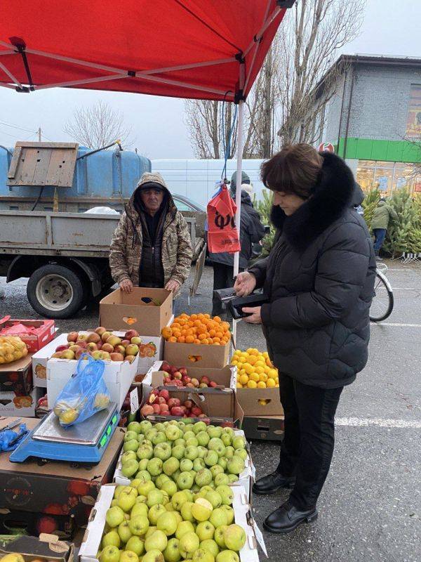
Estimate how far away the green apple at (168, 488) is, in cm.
171.7
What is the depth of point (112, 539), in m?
1.460
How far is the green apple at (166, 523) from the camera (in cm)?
148.6
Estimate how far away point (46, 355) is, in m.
2.646
